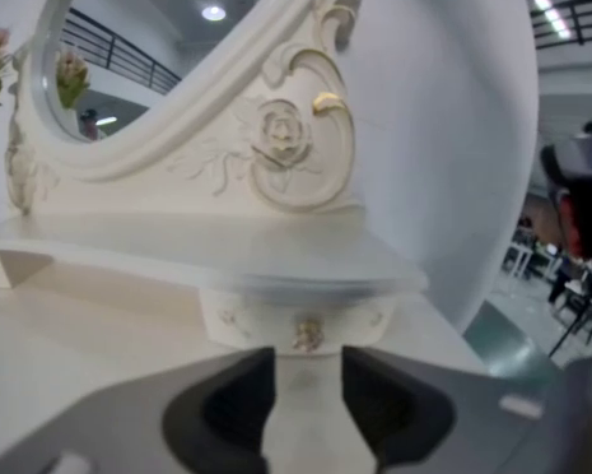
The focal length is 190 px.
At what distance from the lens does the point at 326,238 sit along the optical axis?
0.18 meters

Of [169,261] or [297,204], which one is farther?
[297,204]

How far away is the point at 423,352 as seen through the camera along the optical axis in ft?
0.51

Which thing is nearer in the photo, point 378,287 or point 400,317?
point 378,287

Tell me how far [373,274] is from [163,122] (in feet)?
0.82

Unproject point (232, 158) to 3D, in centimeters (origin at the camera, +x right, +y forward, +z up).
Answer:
(-7.0, 20.3, 8.7)

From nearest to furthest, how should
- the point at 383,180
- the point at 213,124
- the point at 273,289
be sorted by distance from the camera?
the point at 273,289 < the point at 213,124 < the point at 383,180

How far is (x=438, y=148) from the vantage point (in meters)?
0.25

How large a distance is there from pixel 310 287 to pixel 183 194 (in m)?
0.20

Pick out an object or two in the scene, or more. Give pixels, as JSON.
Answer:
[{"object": "single drawer", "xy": [302, 316]}]

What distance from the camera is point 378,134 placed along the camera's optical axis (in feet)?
0.78

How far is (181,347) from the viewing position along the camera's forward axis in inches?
5.78

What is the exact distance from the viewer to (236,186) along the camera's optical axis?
0.21m

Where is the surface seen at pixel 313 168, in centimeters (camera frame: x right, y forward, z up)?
(2.0, 21.3, 7.8)

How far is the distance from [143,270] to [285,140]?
0.16 m

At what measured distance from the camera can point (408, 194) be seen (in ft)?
0.88

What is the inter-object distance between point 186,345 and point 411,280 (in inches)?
7.88

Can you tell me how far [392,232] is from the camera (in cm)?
28.7
